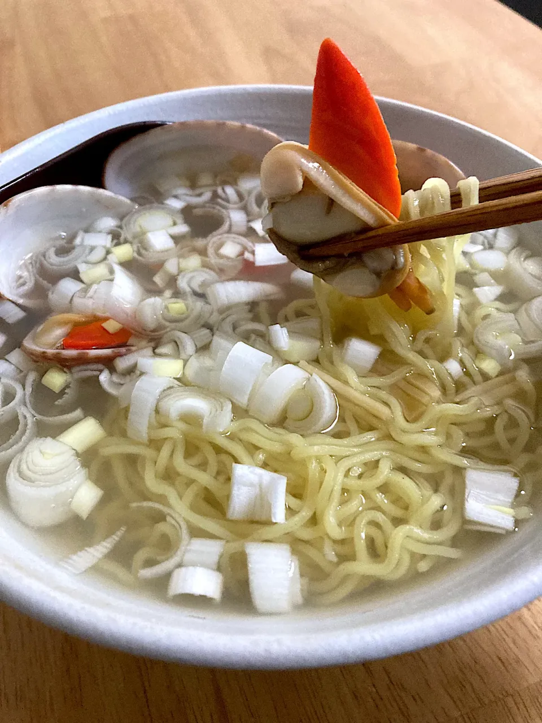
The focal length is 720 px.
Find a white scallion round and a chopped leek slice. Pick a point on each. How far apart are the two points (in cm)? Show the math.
White scallion round: at (44, 482), depth ≈ 17.6 cm
Chopped leek slice: at (273, 577), depth ≈ 16.2 cm
Offset in the image plane ≈ 5.9 cm
Depth offset = 17.6 - 16.2 = 1.4 cm
Straight-line distance = √(offset in the image plane² + depth offset²) = √(5.9² + 1.4²) = 6.1 cm
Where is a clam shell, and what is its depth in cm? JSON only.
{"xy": [186, 154], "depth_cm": 24.8}
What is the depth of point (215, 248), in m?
0.235
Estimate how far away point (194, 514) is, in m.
0.174
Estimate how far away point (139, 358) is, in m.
0.199
